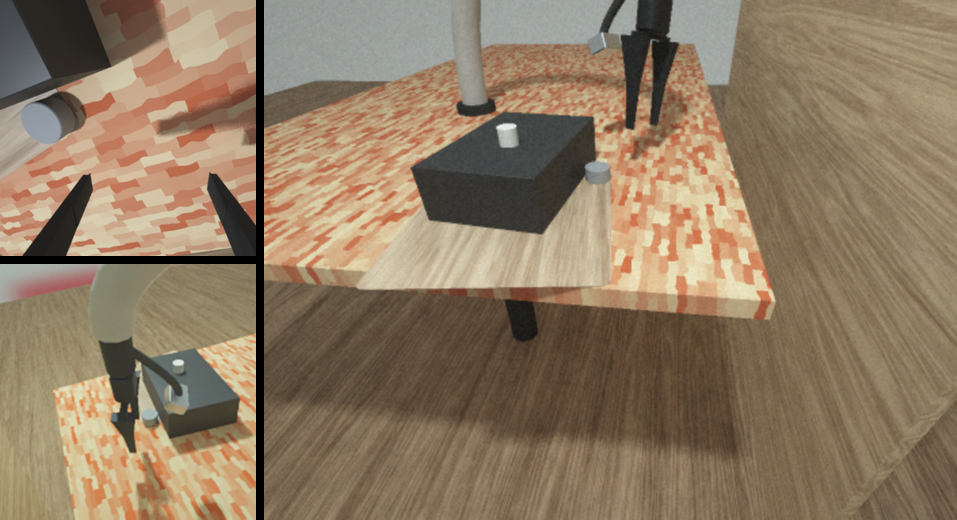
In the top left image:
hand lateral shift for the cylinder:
left by 3 in
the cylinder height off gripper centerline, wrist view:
up by 1 in
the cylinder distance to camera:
6 in
